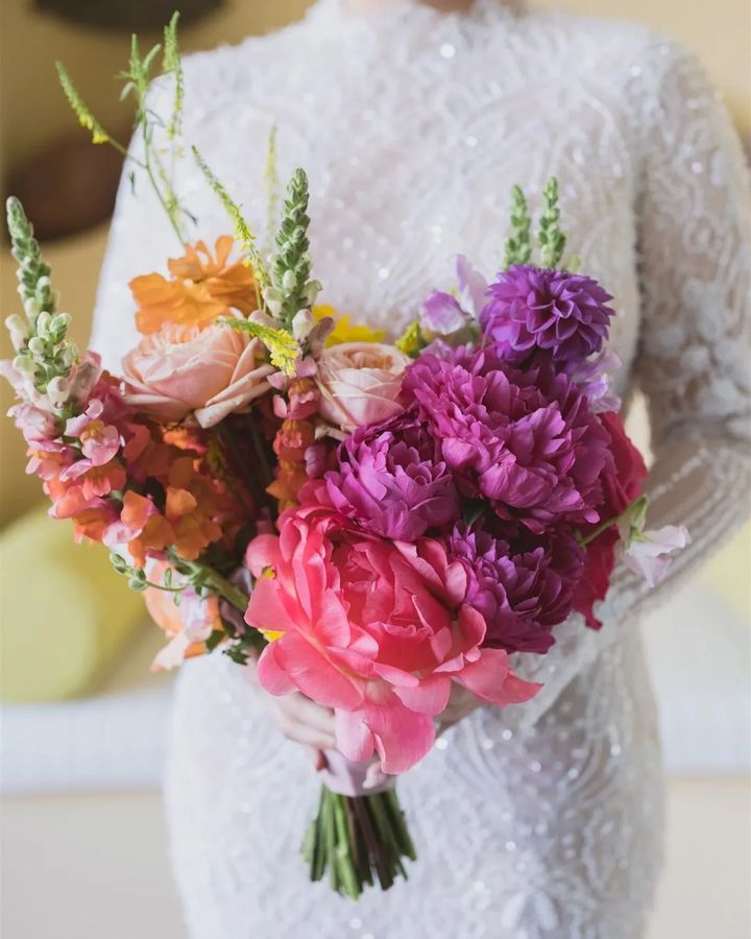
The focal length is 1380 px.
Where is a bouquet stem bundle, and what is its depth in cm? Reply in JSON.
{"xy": [358, 841], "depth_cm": 88.7}
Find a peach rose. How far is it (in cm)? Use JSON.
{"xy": [195, 374], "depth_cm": 67.9}
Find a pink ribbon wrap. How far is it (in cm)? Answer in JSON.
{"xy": [355, 775], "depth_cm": 85.4}
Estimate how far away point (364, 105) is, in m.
1.02
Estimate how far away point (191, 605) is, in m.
0.77
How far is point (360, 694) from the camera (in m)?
0.65
